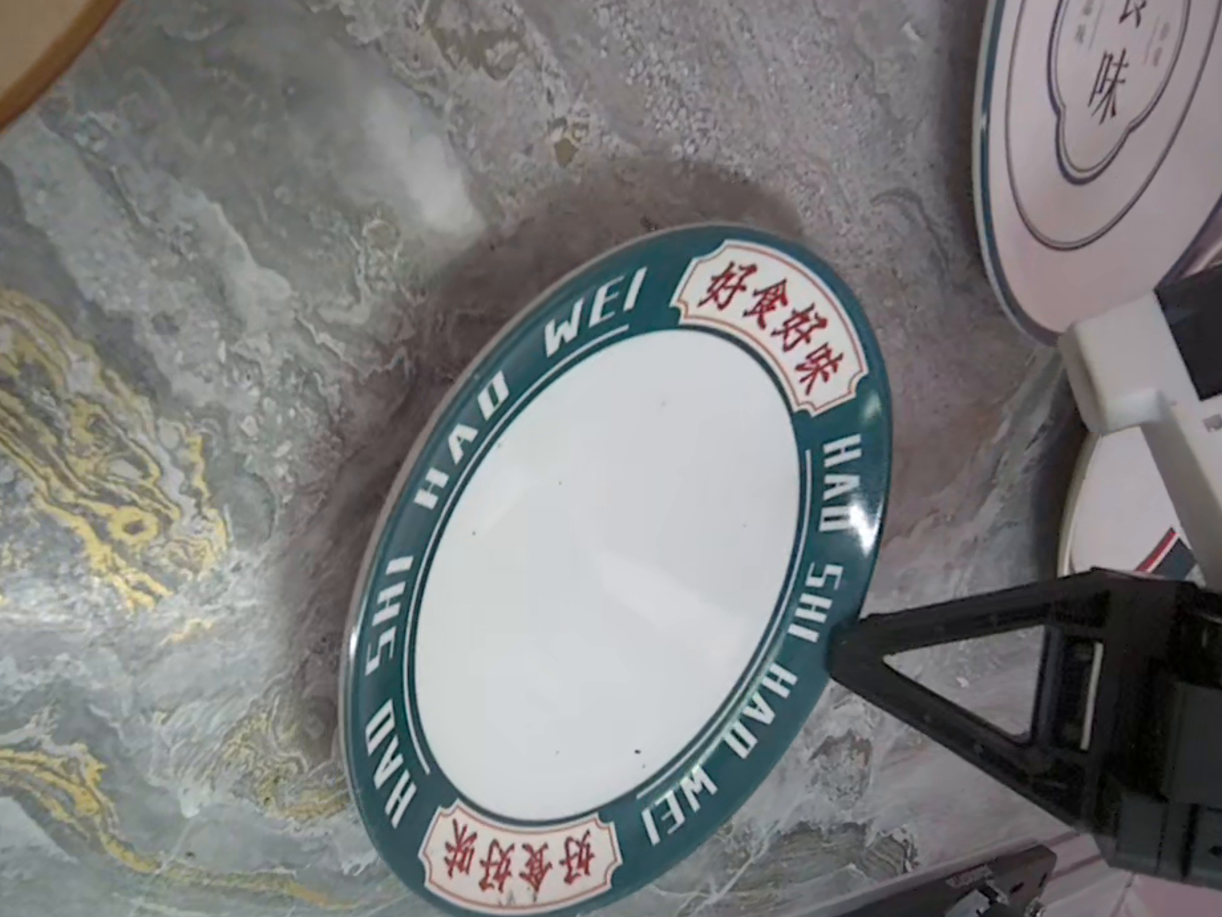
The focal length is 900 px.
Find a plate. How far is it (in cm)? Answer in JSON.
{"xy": [620, 556], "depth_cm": 24.0}
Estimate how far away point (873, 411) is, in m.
0.255
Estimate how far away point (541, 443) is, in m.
0.210
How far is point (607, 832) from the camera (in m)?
0.270
